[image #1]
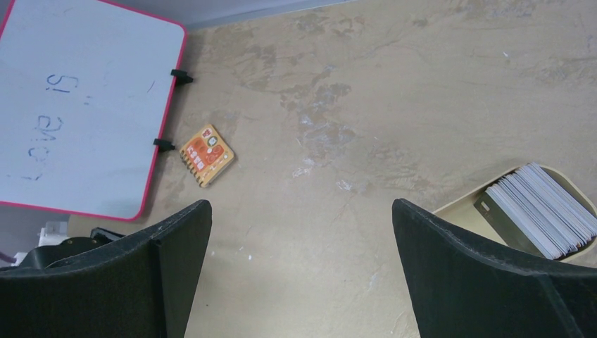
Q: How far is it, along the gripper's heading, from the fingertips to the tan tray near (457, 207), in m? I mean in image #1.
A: Projected onto the approach axis, the distance from the fingertips to the tan tray near (457, 207) comes to 0.122 m.
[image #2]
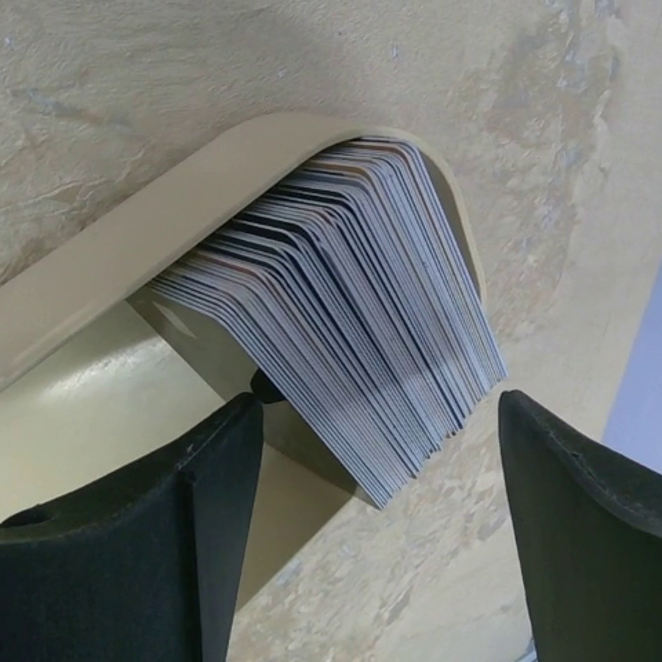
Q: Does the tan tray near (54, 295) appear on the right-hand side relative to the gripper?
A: No.
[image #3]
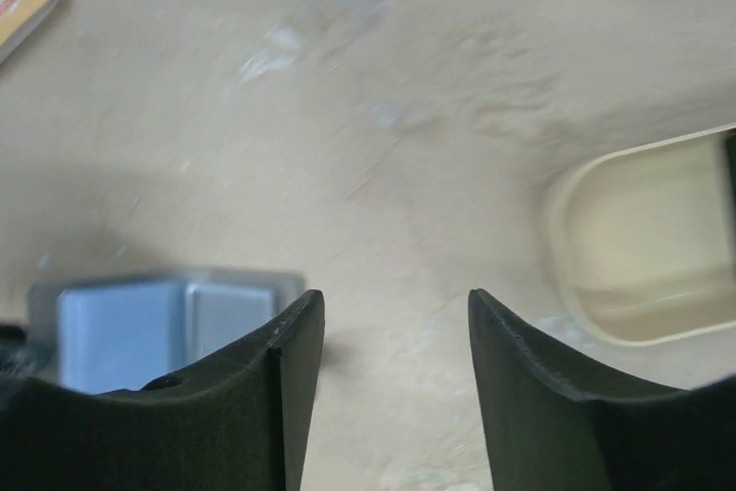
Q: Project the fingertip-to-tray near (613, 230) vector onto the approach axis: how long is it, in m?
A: Along the gripper's pointing direction, the tray near (613, 230) lies ahead of the fingertips by 0.095 m.
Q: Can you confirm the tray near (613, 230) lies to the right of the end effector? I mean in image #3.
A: Yes.
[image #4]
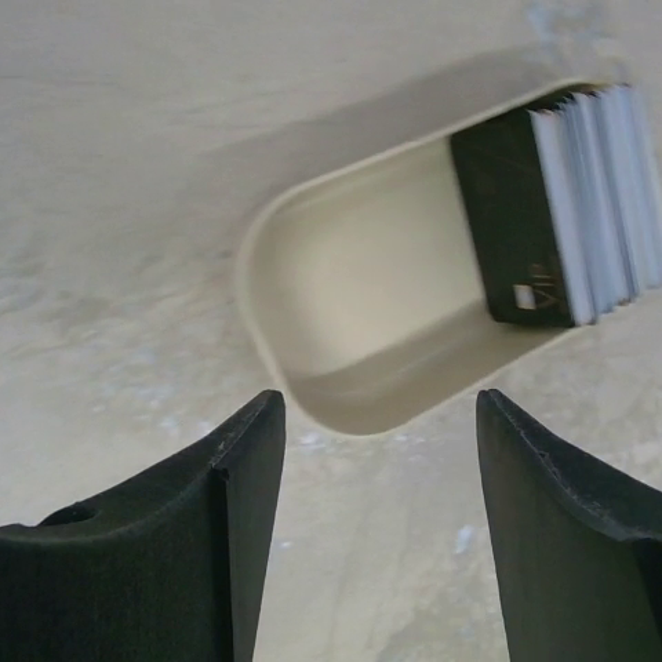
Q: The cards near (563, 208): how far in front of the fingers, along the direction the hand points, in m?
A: The along-axis distance from the fingertips to the cards near (563, 208) works out to 0.105 m.
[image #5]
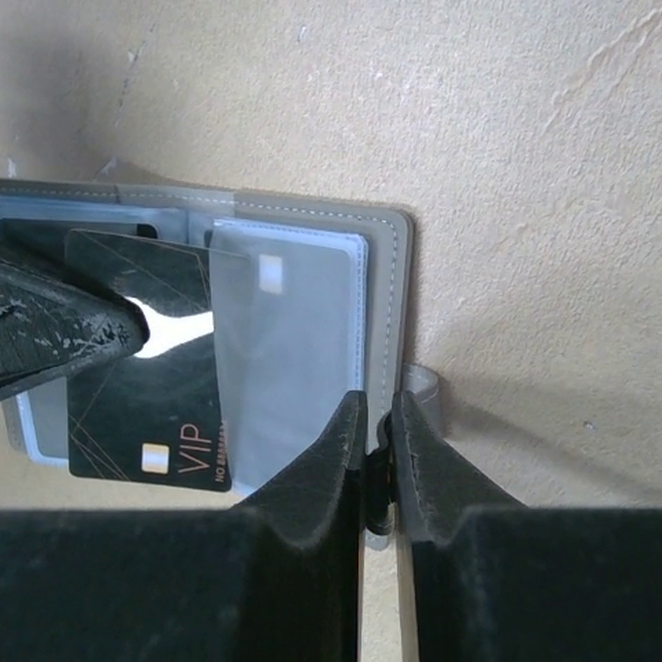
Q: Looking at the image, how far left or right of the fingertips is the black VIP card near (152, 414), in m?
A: The left/right gap between the gripper fingers and the black VIP card near (152, 414) measures 0.075 m left.
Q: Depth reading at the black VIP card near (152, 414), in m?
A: In camera coordinates, the black VIP card near (152, 414) has a depth of 0.197 m.
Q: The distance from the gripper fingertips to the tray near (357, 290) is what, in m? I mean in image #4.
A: The tray near (357, 290) is located 0.124 m from the end effector's fingertips.
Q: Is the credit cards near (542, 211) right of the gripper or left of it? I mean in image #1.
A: Relative to the gripper, the credit cards near (542, 211) are on the right.
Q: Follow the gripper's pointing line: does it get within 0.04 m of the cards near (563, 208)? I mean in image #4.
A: No.
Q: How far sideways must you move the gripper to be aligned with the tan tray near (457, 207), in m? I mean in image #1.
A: Compared with the fingertips, the tan tray near (457, 207) sits off to the side by 0.193 m right.
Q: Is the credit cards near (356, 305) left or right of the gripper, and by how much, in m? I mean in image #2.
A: The lateral move that lines the hand up with the credit cards near (356, 305) is 0.005 m left.
